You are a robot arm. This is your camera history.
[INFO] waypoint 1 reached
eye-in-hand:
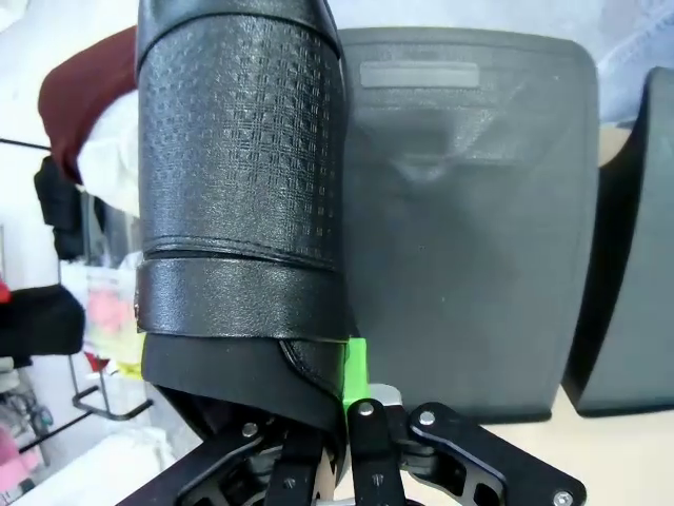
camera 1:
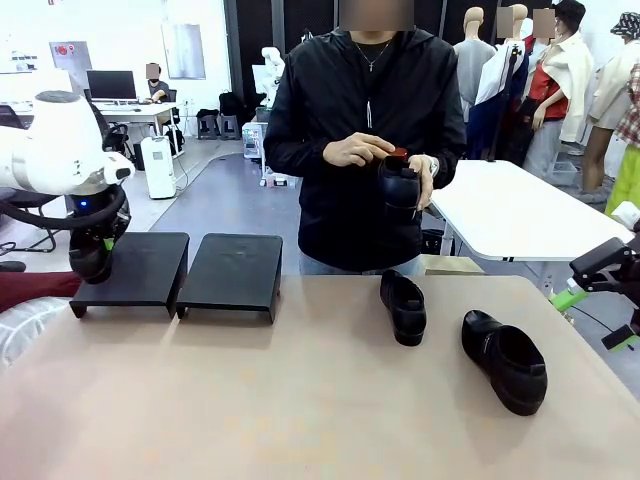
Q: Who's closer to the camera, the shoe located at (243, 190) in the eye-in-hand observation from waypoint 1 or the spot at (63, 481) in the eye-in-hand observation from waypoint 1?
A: The shoe located at (243, 190) in the eye-in-hand observation from waypoint 1.
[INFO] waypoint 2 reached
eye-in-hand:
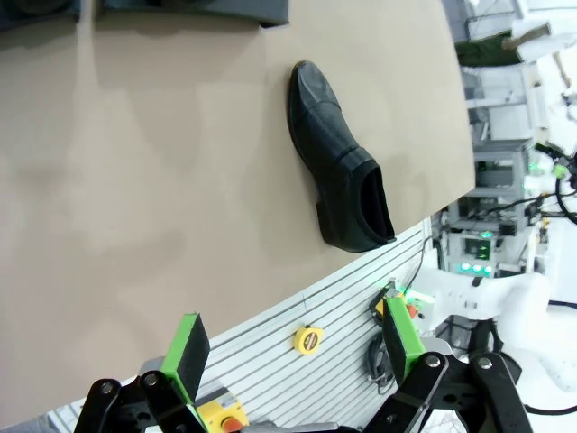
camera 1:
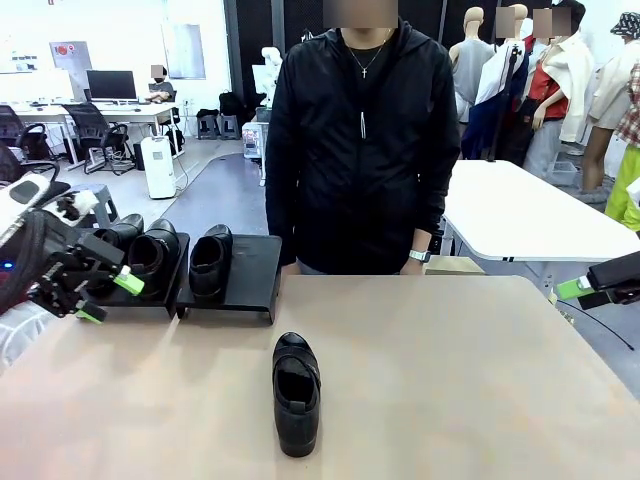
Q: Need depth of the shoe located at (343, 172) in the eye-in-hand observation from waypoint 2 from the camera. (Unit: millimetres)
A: ~400 mm.
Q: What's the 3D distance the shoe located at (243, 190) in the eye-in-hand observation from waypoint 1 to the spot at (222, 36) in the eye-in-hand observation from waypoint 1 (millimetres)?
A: ~47 mm.
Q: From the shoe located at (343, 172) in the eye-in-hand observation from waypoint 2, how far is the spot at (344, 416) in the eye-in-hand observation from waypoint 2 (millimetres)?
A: ~715 mm.
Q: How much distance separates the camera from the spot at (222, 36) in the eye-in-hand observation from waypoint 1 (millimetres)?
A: ~93 mm.
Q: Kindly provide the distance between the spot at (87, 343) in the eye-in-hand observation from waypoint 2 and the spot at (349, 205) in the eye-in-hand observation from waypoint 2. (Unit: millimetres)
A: ~347 mm.
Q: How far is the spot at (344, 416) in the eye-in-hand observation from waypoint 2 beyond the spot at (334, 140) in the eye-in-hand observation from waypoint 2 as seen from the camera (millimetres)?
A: ~380 mm.
